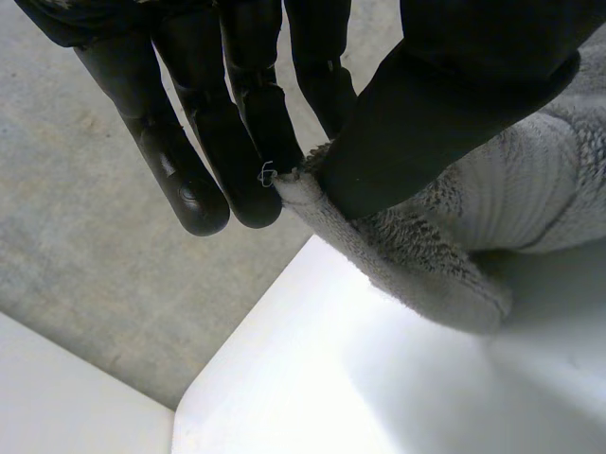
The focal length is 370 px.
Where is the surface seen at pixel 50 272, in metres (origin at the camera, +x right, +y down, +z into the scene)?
(-0.412, 0.070, 0.599)

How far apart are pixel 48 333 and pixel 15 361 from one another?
11.0 centimetres

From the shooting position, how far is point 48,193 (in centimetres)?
58.2

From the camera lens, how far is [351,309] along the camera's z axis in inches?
17.10

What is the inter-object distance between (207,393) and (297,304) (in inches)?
8.59

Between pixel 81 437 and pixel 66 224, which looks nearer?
pixel 81 437

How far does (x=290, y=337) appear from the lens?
50.8 centimetres

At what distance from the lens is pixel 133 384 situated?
0.659 meters

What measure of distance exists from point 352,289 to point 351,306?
2.9 centimetres

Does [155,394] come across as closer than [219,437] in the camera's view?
No

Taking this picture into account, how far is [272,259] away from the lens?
697 millimetres

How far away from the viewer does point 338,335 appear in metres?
0.421

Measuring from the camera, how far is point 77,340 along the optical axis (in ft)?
2.052

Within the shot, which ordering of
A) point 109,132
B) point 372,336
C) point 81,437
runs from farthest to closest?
point 109,132 > point 81,437 > point 372,336

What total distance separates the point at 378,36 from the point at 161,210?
50.7 cm

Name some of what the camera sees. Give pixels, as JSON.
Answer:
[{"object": "towel", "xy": [446, 246]}]

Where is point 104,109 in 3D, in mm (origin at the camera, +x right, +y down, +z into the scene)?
(-316, -192, 585)

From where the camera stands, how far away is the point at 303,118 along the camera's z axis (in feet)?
2.212
